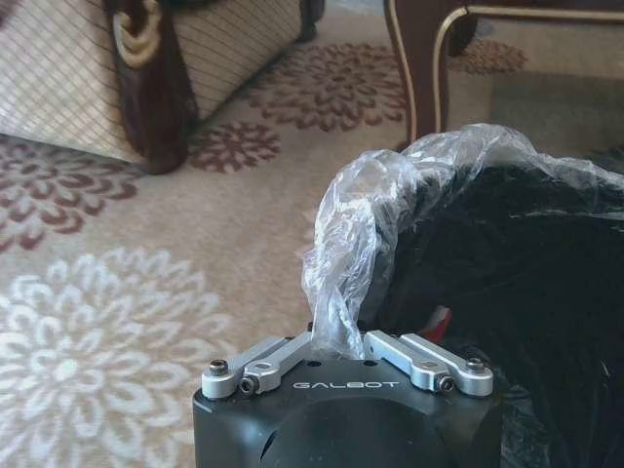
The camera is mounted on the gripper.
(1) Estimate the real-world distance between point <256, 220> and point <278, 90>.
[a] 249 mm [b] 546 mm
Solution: [b]
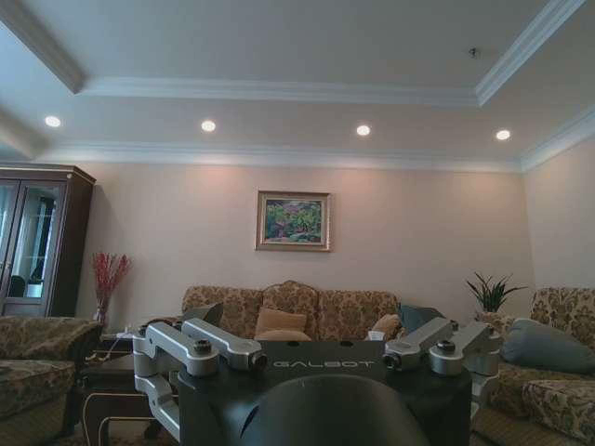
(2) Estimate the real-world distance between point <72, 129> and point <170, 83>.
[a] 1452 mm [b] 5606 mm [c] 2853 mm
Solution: [a]
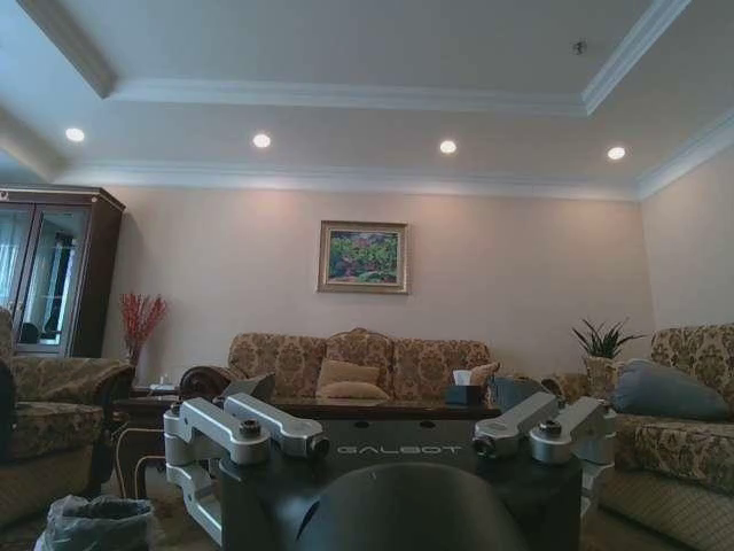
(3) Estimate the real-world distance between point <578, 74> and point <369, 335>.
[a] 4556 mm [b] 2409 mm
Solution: [b]
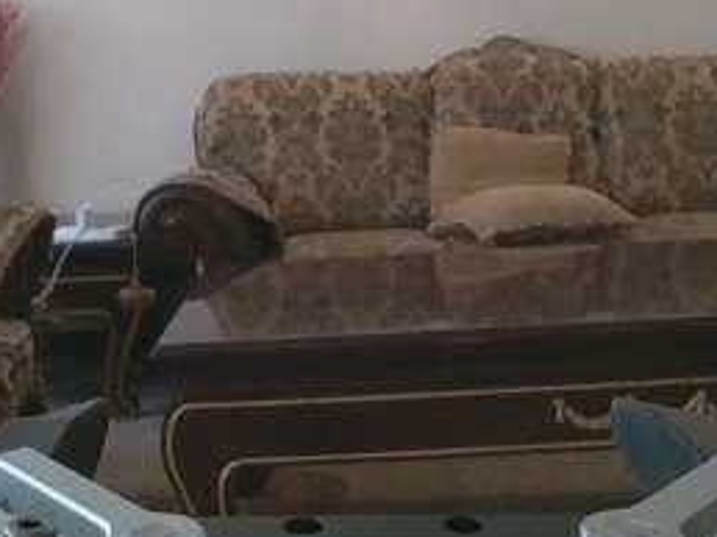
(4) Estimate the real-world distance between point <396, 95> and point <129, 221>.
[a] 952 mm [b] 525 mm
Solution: [a]
